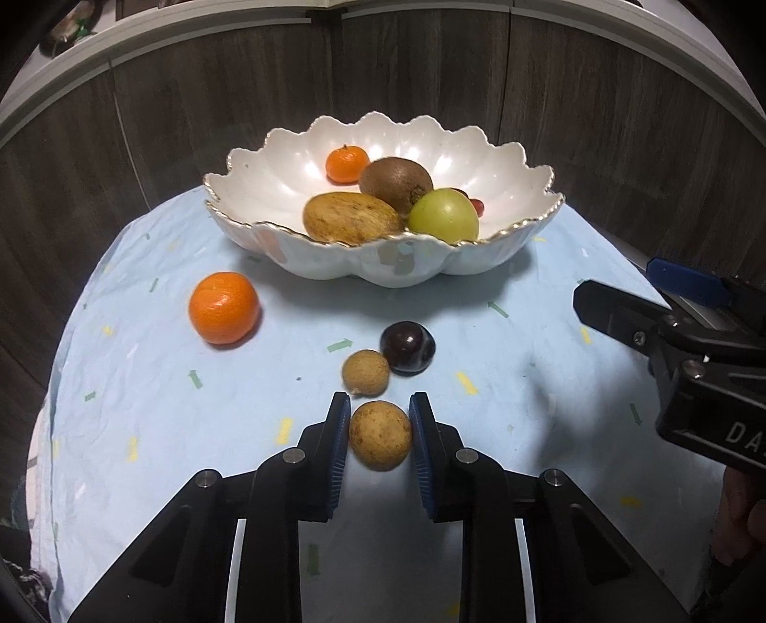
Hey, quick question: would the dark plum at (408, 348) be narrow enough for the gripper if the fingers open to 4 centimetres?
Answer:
yes
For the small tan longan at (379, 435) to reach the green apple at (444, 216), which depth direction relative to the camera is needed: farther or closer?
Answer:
farther
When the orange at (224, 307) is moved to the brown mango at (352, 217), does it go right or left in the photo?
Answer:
right
